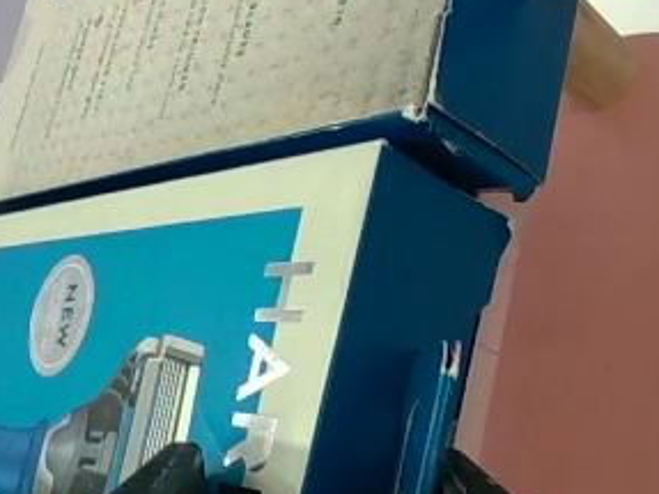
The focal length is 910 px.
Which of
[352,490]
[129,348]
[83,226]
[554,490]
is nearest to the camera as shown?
[352,490]

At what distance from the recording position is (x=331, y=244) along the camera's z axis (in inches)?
5.66

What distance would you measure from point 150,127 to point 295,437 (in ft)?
0.31

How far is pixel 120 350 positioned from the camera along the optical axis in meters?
0.18

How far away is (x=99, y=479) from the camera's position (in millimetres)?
168

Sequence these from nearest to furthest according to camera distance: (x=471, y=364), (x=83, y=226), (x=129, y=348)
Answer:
(x=471, y=364)
(x=129, y=348)
(x=83, y=226)

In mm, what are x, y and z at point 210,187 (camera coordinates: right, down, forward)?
(-23, -11, 176)

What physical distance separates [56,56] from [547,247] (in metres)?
0.20

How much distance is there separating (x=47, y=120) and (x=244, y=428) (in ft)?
0.45

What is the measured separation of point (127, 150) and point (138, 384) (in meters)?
0.06

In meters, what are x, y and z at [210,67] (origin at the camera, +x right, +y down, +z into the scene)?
(-0.025, -0.037, 0.192)

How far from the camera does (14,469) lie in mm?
194

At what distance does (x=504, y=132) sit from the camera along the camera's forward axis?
15.3 cm

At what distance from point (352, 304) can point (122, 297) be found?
65mm

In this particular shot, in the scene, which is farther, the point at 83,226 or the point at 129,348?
the point at 83,226

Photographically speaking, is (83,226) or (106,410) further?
(83,226)

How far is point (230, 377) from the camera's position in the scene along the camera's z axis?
0.491ft

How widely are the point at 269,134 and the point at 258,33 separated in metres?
0.03

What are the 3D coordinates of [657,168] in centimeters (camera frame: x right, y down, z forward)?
(12.3, -2.9, 34.5)

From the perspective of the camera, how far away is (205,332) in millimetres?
159

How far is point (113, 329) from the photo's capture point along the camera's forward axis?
0.601 ft

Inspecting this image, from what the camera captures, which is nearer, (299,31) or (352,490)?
(352,490)

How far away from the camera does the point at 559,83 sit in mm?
163
